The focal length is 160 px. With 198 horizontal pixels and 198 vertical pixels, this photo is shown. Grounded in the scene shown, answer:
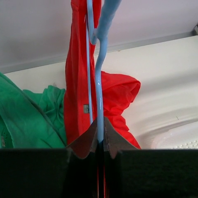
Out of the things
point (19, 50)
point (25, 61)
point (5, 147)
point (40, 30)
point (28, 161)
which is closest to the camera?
point (28, 161)

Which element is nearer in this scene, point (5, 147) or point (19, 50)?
point (5, 147)

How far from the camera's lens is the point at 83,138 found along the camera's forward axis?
9.5cm

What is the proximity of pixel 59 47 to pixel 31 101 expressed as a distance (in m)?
0.266

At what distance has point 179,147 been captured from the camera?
48.2 centimetres

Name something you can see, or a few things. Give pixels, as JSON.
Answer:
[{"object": "light blue hanger", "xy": [100, 95]}]

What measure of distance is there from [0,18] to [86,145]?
449 millimetres

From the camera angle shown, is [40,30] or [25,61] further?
[25,61]

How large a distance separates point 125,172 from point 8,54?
58.0cm

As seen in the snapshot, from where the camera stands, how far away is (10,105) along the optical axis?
296 millimetres

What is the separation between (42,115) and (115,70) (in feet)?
0.983

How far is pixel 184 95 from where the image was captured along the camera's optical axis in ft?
1.788

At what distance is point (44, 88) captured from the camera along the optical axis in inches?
21.00

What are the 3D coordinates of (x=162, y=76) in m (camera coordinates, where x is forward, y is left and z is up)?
(0.567, -0.224, 0.081)

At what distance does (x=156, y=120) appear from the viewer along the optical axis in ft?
1.679

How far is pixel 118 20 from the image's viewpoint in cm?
50.2

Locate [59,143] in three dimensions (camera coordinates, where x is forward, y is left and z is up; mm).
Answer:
(416, 102, -113)

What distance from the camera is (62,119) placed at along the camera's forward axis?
466 mm
